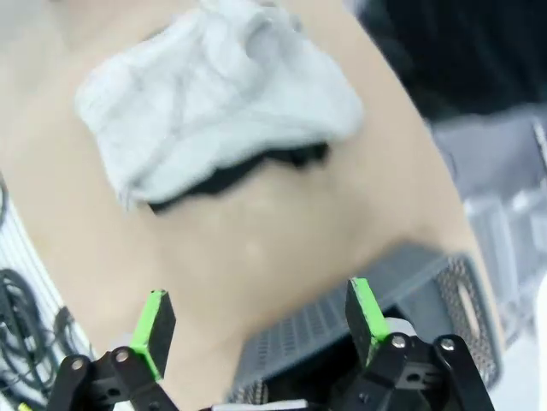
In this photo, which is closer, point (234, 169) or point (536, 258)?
point (234, 169)

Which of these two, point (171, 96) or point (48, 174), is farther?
point (48, 174)

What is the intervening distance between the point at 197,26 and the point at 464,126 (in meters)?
1.386

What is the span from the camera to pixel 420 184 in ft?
1.287

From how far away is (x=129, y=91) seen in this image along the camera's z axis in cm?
31.8

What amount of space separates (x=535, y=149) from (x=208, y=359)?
6.112ft

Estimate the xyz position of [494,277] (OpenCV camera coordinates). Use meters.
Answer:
(1.101, 0.325, 1.252)

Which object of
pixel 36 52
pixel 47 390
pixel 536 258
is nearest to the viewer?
pixel 36 52

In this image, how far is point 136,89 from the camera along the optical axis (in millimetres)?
320

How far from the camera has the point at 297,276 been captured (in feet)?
1.314

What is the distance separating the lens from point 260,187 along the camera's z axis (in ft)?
1.272

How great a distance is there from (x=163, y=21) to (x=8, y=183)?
1.186ft

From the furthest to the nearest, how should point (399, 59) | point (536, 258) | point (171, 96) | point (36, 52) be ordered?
1. point (536, 258)
2. point (399, 59)
3. point (36, 52)
4. point (171, 96)

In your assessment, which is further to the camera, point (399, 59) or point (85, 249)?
point (399, 59)

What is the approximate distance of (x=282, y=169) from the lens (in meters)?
0.386

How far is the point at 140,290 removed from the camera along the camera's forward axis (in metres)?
0.400

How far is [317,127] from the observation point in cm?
33.4

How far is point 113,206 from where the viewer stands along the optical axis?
387 mm

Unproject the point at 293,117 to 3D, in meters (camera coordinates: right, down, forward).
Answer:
(0.022, -0.103, 0.329)

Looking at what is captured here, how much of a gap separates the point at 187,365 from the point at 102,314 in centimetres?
15.0

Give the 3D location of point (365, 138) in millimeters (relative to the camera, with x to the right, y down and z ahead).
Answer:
(119, -96, 384)

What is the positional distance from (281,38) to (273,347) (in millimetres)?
355

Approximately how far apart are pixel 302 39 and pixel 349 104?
0.310 ft
